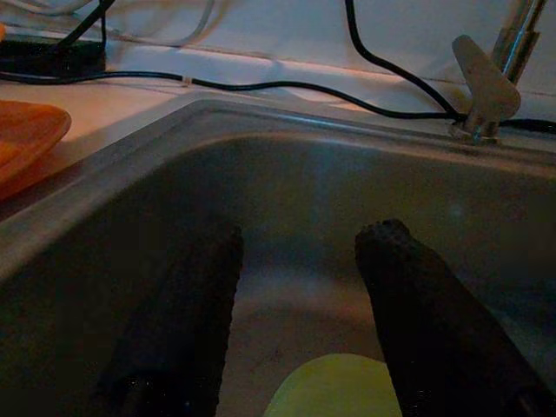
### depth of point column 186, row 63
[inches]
14.7in.

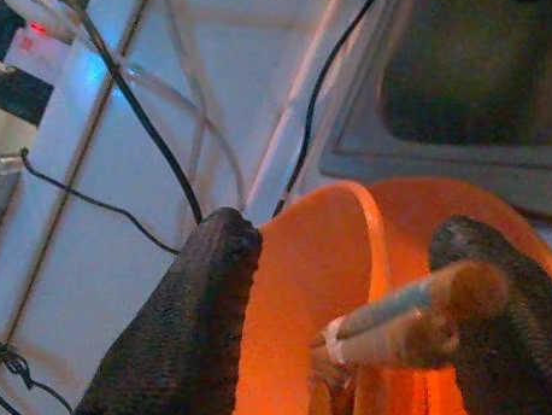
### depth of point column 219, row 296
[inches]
3.0in.

